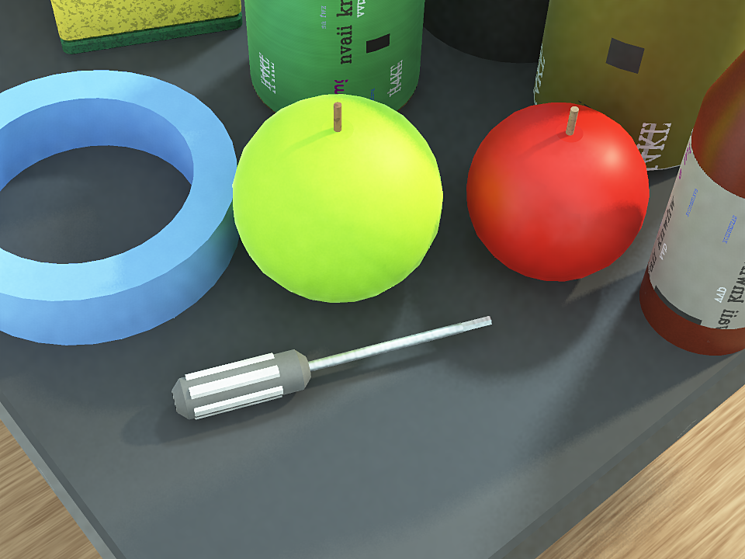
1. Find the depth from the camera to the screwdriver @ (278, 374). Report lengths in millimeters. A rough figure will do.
358mm, roughly.
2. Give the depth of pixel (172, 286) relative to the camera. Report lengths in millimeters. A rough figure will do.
Somewhere near 375mm.
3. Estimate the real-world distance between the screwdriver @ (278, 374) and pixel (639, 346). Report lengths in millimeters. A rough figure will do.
120mm
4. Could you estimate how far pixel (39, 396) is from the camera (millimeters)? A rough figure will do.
Pixel (39, 396) sits about 366mm away.
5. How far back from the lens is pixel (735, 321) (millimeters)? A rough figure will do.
Roughly 366mm from the viewpoint.
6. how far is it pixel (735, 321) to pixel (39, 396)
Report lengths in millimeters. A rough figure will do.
Best guess: 220mm.
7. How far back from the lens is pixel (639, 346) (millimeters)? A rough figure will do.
Somewhere near 383mm.
